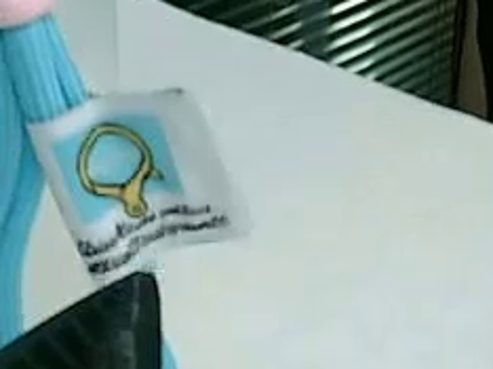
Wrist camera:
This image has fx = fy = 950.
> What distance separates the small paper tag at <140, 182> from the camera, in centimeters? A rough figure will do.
14 cm
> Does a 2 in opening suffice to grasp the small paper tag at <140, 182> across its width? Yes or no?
yes
